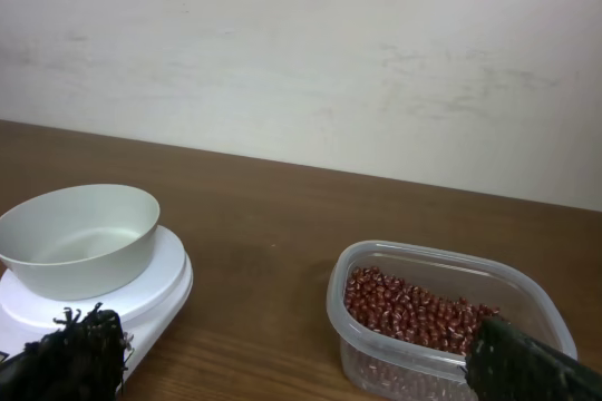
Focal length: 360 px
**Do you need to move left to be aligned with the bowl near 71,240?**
Yes.

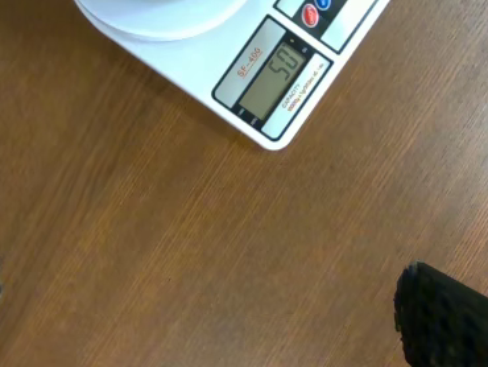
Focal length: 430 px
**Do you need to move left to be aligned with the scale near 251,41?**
No.

